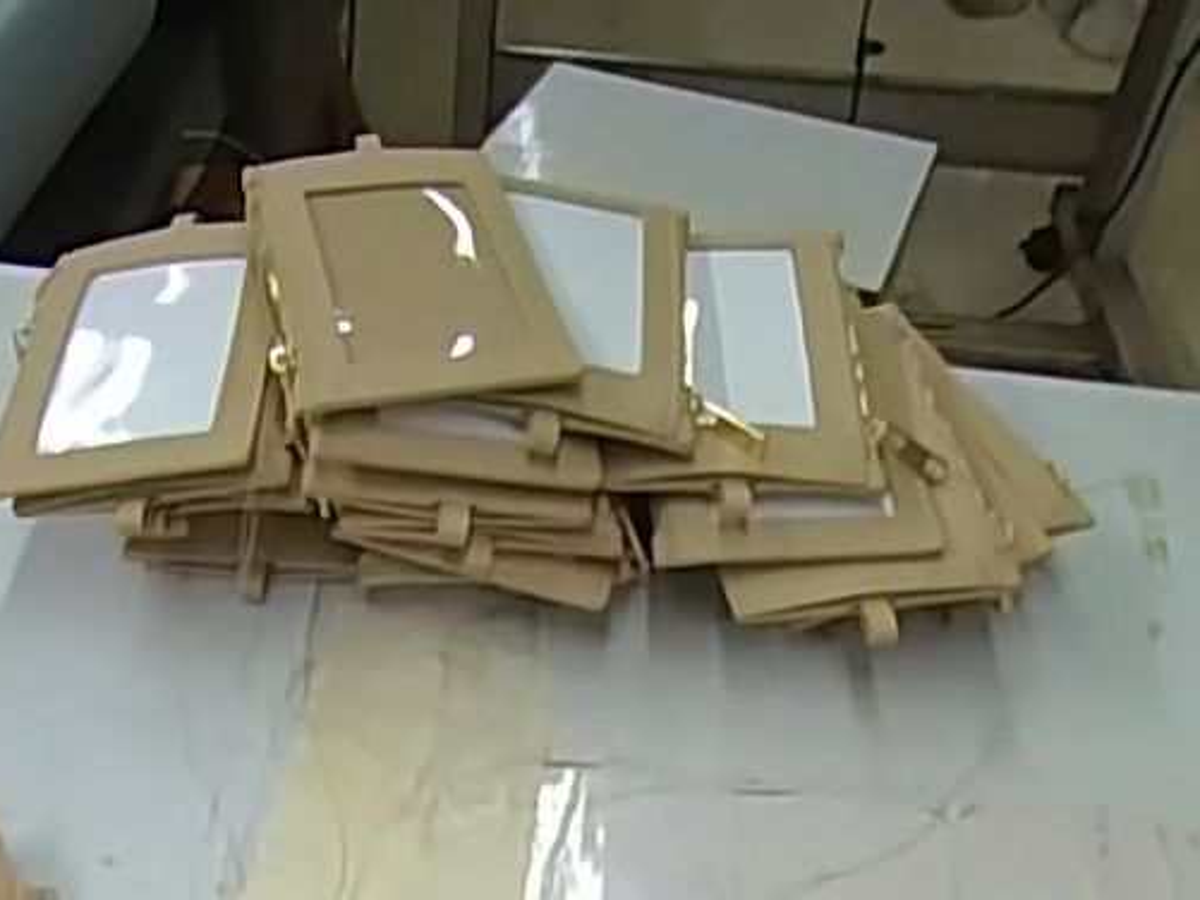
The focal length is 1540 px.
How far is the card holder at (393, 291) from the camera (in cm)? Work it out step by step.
Edges: (292, 404), (573, 338)
Real size ≈ 7.9 cm
Size in pixels = √((573 - 292)² + (404 - 338)²) = 289 px
Depth = focal length × real size / size in pixels = 1540 × 7.9 / 289 = 42.1 cm
